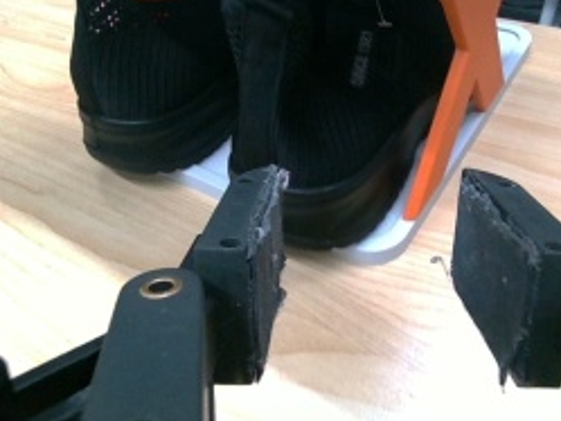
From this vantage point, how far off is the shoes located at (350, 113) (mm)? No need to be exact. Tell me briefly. Maybe 237 millimetres.
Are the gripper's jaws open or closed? Open, with a gap between them
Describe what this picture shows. Two black gripper jaws are in front of a pair of black shoes, beside an orange frame on a pale base, all on a light wood-grain surface.
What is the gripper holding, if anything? The gripper isn't holding anything.
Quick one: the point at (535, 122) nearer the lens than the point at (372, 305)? No
